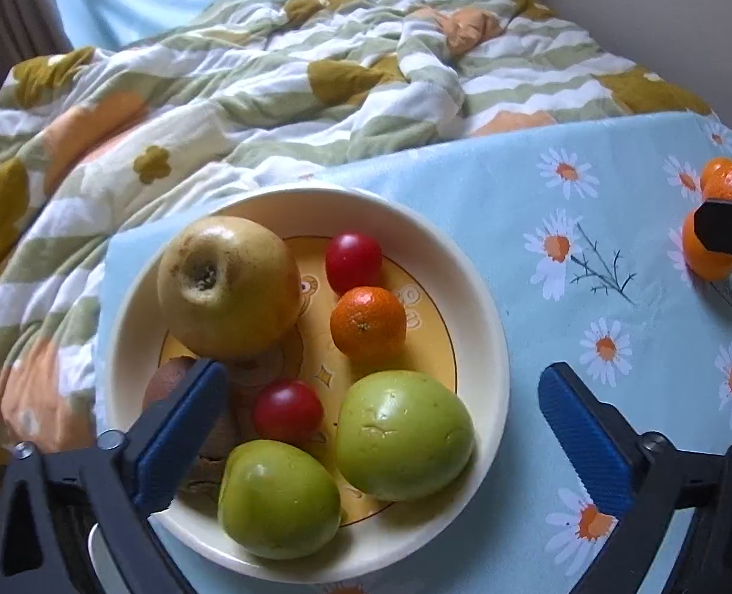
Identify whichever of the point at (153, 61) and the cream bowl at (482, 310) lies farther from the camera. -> The point at (153, 61).
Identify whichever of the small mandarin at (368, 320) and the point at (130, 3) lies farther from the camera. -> The point at (130, 3).
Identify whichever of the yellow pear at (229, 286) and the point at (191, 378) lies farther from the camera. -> The yellow pear at (229, 286).
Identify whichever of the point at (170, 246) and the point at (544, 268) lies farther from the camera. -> The point at (544, 268).
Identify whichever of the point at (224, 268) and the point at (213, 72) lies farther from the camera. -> The point at (213, 72).
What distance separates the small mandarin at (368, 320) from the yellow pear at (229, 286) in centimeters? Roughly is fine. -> 6cm.
